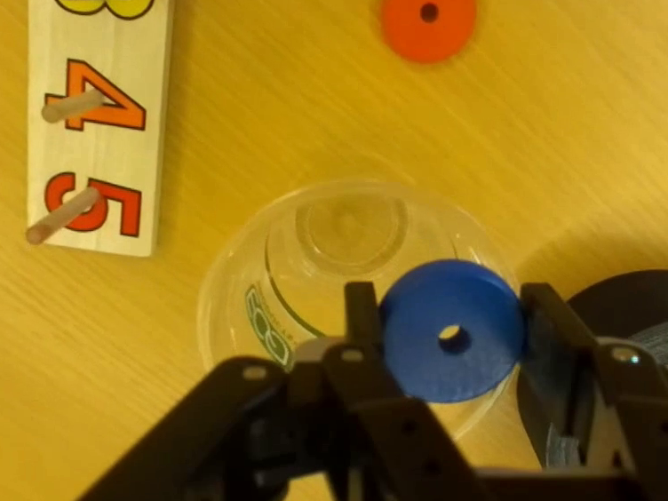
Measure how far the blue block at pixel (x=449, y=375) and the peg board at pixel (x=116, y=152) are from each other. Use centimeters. 17.2
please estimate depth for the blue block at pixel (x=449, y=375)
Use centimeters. 16.4
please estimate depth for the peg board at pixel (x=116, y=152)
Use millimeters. 267
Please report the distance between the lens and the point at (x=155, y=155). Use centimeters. 26.9
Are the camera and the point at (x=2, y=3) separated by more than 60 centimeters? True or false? false
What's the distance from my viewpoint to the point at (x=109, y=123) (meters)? 0.263
